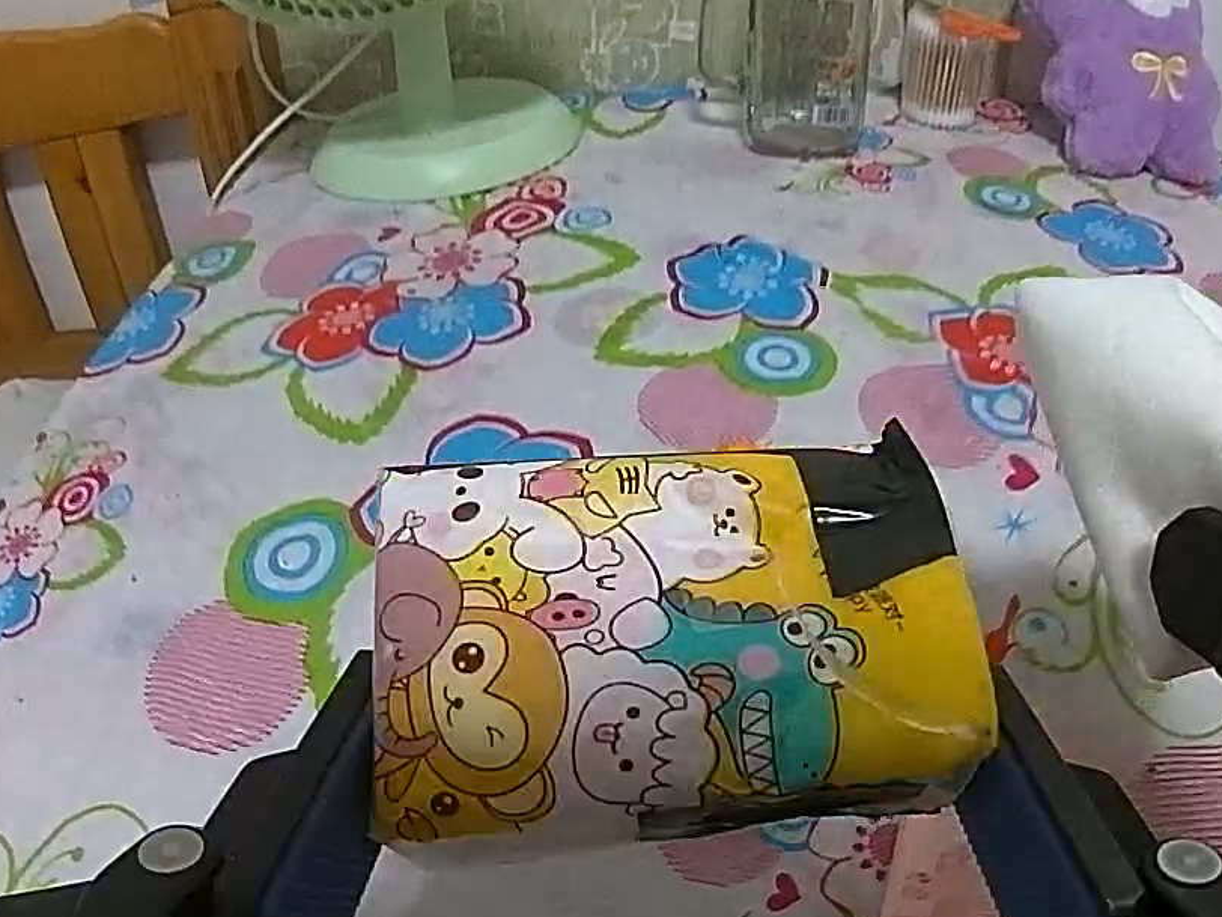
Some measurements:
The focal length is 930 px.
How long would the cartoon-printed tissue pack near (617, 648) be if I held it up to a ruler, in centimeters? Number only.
6.9
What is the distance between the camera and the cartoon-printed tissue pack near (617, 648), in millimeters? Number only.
100
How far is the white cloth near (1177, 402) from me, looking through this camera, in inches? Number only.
4.8
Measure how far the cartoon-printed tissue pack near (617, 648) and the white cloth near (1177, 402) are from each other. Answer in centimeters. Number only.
8.8
